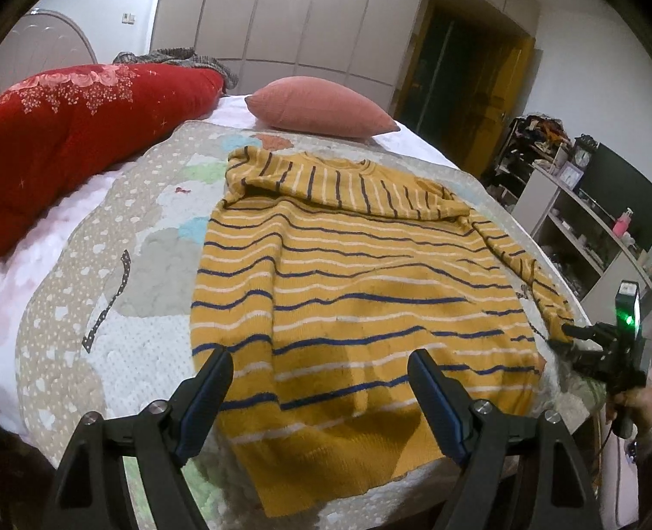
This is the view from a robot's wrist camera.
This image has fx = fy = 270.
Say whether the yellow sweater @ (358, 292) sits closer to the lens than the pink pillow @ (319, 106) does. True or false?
True.
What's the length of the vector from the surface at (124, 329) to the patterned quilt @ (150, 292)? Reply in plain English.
Roughly 4.3 cm in a straight line.
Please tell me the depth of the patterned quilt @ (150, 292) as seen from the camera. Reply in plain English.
That's 19.3 cm.
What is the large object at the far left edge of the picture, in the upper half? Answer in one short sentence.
It is a red pillow with a pale floral pattern.
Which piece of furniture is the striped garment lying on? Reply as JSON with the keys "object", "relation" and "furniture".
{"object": "striped garment", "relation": "on", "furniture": "bed"}
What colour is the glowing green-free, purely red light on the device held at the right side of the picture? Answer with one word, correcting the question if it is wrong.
Green
